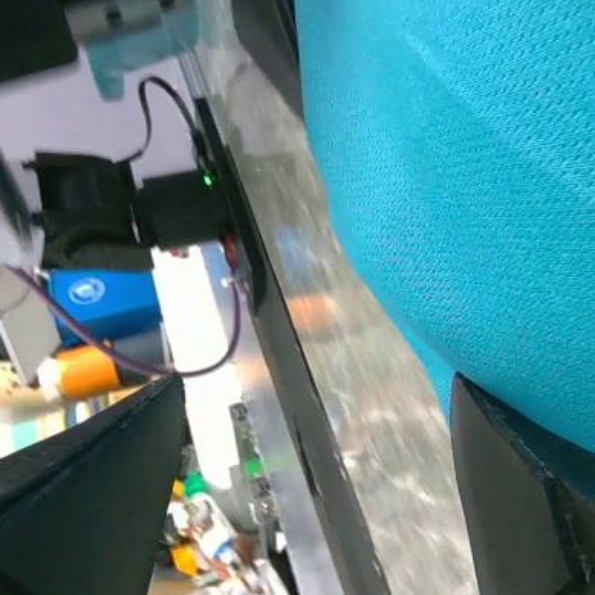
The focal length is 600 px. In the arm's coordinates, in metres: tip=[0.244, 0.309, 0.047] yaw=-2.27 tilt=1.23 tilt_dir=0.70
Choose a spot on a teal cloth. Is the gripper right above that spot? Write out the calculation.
Teal cloth: at (562, 141)
Going straight down, the gripper lands at: (436, 357)
Gap right in the image ≈ 0.023 m
Gap up in the image ≈ 0.069 m
Image right, in the arm's axes = (cos(yaw), sin(yaw)) = (cos(-2.27), sin(-2.27)) = (-0.644, -0.765)
Image up, in the arm's axes = (-sin(yaw), cos(yaw)) = (0.765, -0.644)
Move = gap right · image right + gap up · image up = 0.023 · (-0.644, -0.765) + 0.069 · (0.765, -0.644) = (0.038, -0.062) m
Target = tip + move = (0.244, 0.309) + (0.038, -0.062) = (0.282, 0.247) m
Distance to move = √(0.038² + (-0.062)²) = 0.073 m
Lined up (within 0.02 m)? 0.073 ≥ 0.02, so no
